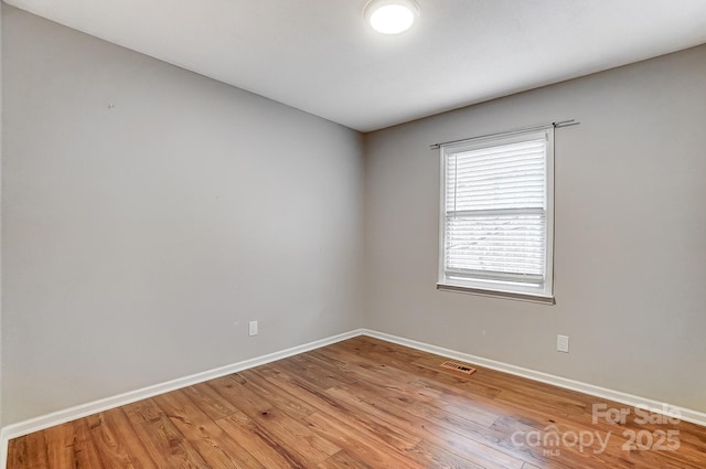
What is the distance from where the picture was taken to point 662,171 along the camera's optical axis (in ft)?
7.68

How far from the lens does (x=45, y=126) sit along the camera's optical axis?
2.08 meters

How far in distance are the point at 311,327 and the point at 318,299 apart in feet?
0.98

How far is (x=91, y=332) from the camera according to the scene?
2.23 m

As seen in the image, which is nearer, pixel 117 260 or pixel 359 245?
pixel 117 260

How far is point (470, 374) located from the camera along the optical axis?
2.94 meters

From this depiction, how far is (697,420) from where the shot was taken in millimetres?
2191

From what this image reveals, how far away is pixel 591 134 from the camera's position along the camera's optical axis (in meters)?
2.61

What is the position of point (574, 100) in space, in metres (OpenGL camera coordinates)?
(1.78, 1.07, -2.69)

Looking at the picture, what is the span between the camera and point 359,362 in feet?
10.6

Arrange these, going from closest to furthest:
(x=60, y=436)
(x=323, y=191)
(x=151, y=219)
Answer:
1. (x=60, y=436)
2. (x=151, y=219)
3. (x=323, y=191)

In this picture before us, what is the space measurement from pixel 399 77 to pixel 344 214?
67.2 inches

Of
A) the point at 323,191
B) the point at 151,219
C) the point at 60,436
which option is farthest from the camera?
the point at 323,191

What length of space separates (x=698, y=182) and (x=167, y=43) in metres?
3.70

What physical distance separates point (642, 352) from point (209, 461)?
292 centimetres

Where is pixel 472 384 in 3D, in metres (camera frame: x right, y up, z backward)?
(0.98, -1.23, -2.75)

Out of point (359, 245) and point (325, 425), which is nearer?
point (325, 425)

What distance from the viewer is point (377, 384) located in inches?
108

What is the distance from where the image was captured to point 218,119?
9.40ft

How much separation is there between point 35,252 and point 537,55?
3525 millimetres

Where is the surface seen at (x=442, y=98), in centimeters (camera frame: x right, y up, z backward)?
(84, 127, -313)

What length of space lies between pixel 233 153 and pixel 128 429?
7.01ft
